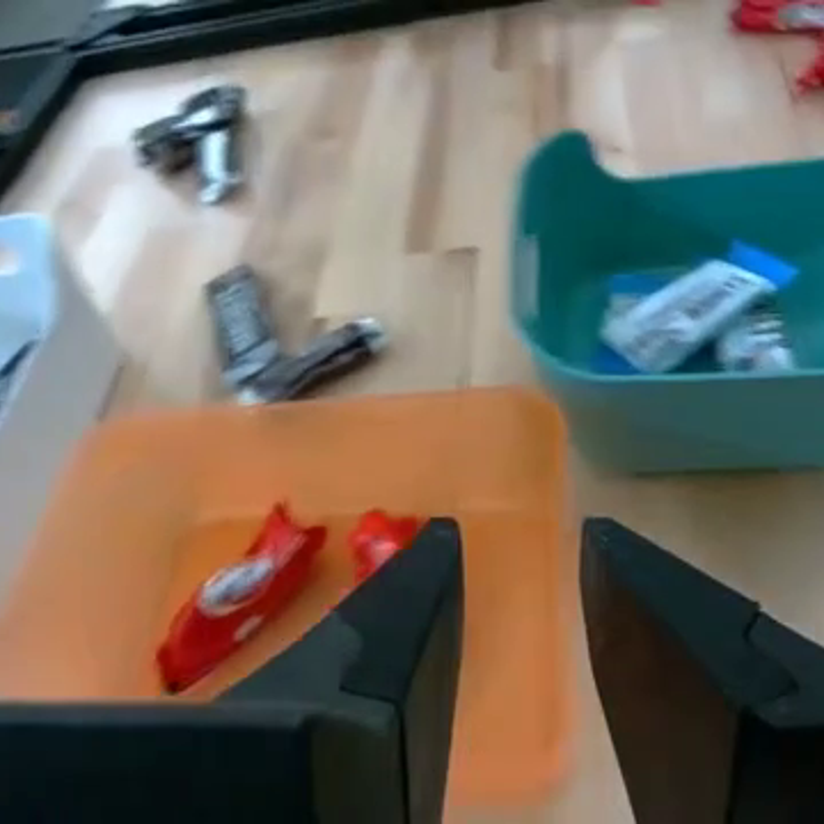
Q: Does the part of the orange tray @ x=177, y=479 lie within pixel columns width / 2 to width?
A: No.
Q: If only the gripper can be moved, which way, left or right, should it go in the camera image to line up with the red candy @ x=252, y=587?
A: Left.
